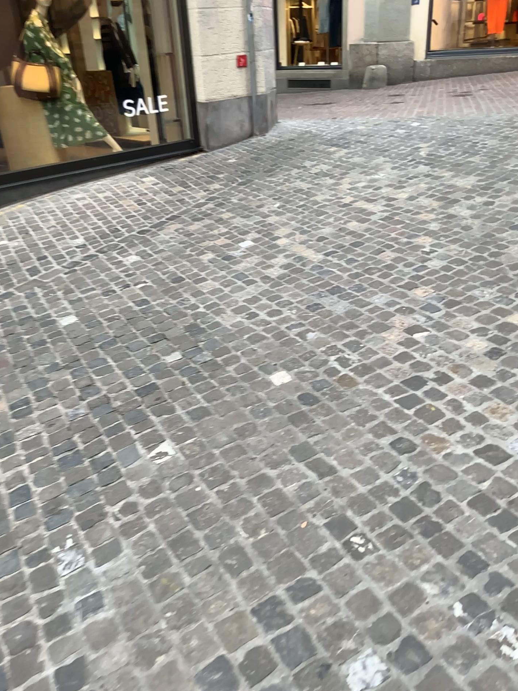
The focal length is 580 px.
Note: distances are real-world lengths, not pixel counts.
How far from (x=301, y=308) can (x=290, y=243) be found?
1.02 meters

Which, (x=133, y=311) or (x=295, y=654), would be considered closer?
(x=295, y=654)

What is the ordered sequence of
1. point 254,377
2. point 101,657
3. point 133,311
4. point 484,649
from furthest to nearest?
1. point 133,311
2. point 254,377
3. point 101,657
4. point 484,649

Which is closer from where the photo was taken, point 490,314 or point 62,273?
point 490,314

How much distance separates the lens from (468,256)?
342cm

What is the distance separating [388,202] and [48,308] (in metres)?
2.61

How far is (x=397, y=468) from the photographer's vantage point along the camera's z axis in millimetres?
2012

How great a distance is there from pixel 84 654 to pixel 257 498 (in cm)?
69

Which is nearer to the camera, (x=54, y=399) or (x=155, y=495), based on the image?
(x=155, y=495)

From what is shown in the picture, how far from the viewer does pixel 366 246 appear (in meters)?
3.81

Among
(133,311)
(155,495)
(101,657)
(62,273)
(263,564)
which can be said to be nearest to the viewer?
(101,657)

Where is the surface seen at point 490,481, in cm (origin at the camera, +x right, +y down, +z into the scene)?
(75, 44, 189)

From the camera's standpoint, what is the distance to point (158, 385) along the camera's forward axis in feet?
8.89

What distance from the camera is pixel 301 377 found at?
2588 mm

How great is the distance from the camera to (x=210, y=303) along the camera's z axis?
3.42m

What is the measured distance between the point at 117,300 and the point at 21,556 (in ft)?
6.58

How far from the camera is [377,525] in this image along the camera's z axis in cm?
180

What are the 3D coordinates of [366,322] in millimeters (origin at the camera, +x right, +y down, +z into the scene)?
(542, -114, 2935)

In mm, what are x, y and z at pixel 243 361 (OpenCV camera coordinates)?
(-73, 74, 2784)

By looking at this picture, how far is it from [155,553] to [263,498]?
39 cm

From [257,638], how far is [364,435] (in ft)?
2.89

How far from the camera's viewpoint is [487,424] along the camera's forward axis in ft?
7.03

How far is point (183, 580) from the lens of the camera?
5.68ft
